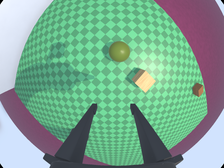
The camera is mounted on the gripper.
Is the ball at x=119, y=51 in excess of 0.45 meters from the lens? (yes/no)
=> no
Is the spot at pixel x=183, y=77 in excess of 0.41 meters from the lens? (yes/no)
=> no
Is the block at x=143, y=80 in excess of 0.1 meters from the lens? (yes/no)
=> yes
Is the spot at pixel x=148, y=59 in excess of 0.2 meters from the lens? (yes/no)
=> yes
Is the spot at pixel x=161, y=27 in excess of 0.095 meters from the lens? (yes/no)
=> yes
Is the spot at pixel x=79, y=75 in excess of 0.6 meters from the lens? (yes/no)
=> no
